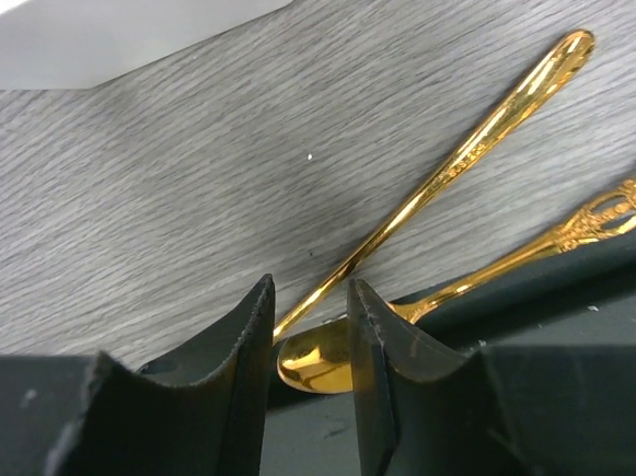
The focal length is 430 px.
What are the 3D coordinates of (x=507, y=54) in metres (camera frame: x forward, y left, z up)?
(0.122, -0.055, 0.053)

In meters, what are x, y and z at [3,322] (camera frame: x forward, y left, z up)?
(0.191, 0.139, -0.037)

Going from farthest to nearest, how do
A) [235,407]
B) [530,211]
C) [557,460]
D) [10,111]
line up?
[10,111] > [530,211] > [235,407] > [557,460]

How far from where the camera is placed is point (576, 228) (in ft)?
0.430

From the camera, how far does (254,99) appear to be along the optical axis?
0.457ft

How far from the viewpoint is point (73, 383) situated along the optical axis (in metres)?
0.033

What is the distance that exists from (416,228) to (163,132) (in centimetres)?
9.3

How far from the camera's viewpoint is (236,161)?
0.483ft

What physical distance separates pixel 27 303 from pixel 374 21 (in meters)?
0.179

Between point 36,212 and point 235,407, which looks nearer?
point 235,407

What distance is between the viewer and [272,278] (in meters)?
0.154

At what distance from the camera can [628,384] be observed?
0.033 metres

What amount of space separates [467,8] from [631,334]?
0.116 m

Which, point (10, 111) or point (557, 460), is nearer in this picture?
point (557, 460)

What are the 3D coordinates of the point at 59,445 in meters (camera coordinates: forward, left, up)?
(0.030, 0.018, -0.015)

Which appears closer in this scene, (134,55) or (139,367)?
(134,55)

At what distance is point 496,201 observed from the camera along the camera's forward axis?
0.135 meters

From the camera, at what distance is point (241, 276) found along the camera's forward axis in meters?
0.161

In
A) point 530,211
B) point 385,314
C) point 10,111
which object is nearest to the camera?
point 385,314

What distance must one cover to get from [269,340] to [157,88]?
92 mm

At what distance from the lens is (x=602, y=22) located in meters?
0.115

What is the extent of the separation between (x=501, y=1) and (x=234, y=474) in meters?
0.133
